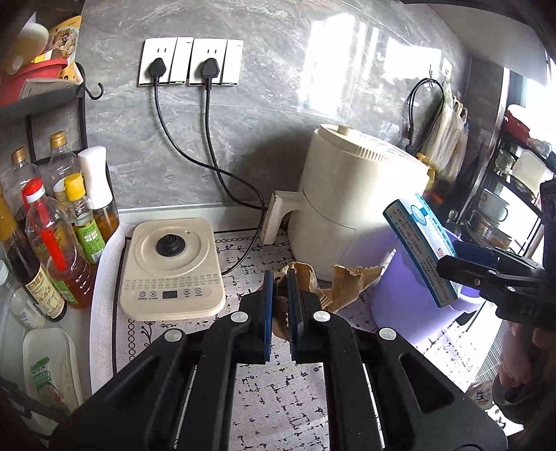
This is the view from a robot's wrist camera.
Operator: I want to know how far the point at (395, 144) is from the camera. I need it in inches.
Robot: Close to 20.9 in.
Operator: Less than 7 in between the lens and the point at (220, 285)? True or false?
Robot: false
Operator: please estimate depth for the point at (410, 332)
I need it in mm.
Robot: Approximately 257 mm.
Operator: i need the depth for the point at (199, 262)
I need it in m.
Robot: Approximately 0.342 m.
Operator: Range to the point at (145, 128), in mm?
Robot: Around 303 mm.
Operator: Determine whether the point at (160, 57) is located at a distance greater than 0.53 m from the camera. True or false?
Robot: false
